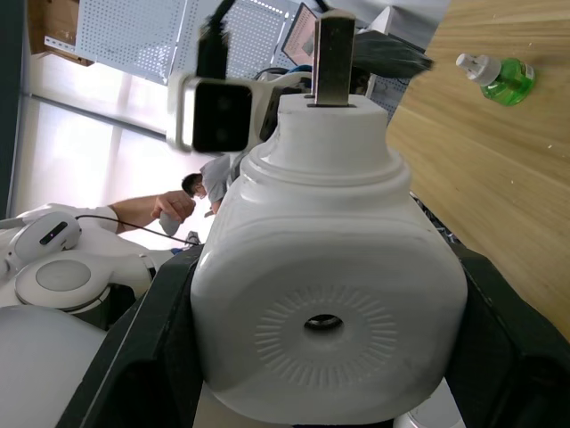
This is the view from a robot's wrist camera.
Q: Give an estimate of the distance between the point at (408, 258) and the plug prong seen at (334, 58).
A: 4.3 cm.
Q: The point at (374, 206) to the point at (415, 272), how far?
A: 1.5 cm.
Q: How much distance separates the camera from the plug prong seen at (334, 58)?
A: 7.2 cm.
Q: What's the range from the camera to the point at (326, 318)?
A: 7.6 cm.
